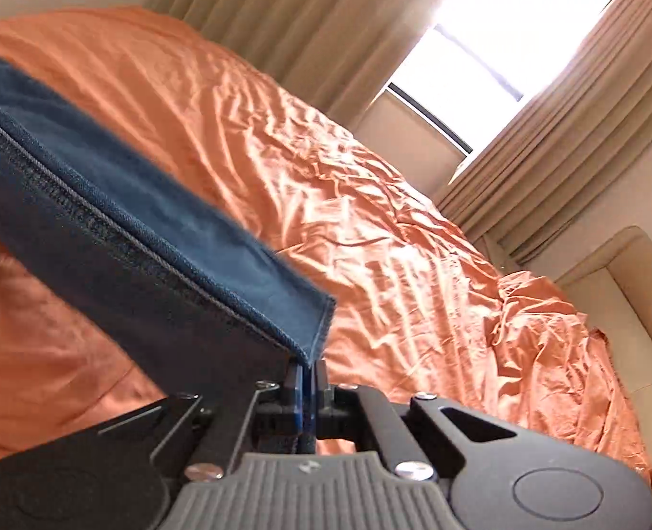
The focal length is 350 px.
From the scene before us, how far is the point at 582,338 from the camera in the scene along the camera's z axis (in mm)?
774

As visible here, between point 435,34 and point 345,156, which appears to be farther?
point 435,34

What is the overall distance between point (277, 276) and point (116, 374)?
0.957 ft

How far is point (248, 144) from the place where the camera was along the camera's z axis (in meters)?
0.73

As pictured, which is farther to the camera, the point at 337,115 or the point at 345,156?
the point at 337,115

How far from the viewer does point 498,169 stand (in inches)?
62.90

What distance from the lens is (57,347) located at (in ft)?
0.87

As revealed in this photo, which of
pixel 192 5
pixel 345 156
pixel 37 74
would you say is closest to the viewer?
pixel 37 74

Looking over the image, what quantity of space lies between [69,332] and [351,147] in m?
0.99

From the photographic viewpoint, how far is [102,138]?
48.0 centimetres

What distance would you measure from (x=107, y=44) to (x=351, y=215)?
31.15 inches

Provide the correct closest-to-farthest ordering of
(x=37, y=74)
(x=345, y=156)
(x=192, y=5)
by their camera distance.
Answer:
(x=37, y=74), (x=345, y=156), (x=192, y=5)

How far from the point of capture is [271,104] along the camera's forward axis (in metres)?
0.97

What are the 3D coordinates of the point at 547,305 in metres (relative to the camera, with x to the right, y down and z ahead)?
(0.681, 0.114, 0.937)

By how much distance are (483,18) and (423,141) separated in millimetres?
792

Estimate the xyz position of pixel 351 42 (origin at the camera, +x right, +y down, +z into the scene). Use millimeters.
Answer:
(133, -1070, 1470)

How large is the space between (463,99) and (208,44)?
4.357 feet

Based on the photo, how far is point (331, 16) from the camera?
1402 millimetres

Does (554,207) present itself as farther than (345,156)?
Yes

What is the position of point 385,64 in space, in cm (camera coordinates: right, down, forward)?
(29.2, -95.6, 149.1)

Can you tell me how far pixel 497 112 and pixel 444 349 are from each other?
1.60 metres

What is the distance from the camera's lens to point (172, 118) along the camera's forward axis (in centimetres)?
61.3

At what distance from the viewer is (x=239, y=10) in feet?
4.83
